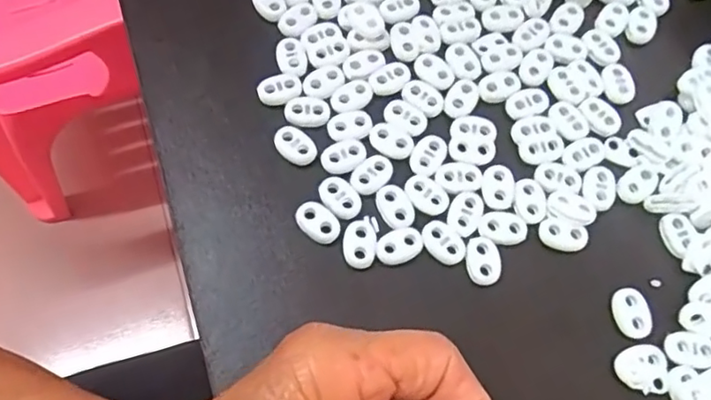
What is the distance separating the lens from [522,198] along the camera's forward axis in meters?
0.295

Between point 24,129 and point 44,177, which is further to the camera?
point 44,177

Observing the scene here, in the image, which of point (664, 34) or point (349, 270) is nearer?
point (349, 270)

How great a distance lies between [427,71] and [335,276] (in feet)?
0.389

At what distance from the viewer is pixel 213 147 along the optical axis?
296mm

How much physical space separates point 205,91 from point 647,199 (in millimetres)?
225

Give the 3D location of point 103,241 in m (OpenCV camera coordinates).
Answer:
(-0.460, 0.076, 1.074)

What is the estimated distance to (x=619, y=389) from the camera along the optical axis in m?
0.268

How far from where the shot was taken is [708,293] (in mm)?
281

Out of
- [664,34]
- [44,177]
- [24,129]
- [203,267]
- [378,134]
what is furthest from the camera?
[44,177]

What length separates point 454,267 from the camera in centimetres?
28.1

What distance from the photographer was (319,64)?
0.312 meters

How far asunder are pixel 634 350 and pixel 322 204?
6.03 inches

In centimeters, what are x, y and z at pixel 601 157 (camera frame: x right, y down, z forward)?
(12.1, -2.1, 30.7)

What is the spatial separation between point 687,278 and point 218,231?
0.220m

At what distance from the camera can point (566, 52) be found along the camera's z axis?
0.328 metres

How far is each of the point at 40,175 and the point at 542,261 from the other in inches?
36.42

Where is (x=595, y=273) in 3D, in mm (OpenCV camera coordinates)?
(111, 34, 285)

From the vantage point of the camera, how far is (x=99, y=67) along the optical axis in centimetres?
74.3

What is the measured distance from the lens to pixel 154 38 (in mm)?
315

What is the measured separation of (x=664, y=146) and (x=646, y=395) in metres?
0.122

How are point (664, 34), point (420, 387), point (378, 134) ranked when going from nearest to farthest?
point (420, 387), point (378, 134), point (664, 34)

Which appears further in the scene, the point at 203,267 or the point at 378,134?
the point at 378,134
